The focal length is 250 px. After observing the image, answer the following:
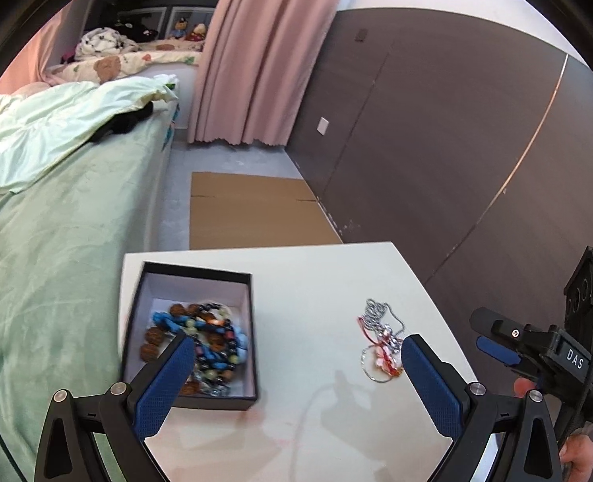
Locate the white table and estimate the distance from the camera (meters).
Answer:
(307,275), 0.331 meters

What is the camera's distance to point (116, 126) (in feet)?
1.57

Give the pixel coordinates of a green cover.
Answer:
(57, 235)

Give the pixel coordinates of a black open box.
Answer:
(200, 275)

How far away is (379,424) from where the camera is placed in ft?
0.65

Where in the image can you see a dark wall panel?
[435, 147]

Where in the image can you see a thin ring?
(363, 368)

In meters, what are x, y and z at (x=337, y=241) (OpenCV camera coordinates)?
(0.197, 0.004, 1.165)

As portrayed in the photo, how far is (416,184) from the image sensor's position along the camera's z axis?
78.2 cm

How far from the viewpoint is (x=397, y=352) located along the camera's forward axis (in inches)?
10.79

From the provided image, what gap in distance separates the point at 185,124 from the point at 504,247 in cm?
174.3

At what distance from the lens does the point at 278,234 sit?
1072 mm

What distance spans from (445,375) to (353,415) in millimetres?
190

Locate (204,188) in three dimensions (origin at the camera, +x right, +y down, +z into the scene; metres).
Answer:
(-0.467, -0.277, 1.178)

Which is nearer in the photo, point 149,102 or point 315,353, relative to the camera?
point 315,353

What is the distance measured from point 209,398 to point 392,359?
228mm

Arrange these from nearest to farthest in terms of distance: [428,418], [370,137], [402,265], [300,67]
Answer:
[428,418]
[402,265]
[370,137]
[300,67]

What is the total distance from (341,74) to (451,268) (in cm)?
116.1

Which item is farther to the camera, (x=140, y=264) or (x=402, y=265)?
(x=402, y=265)

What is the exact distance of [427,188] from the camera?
738 millimetres

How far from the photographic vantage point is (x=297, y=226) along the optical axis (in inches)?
45.43

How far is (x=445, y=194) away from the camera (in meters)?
0.67
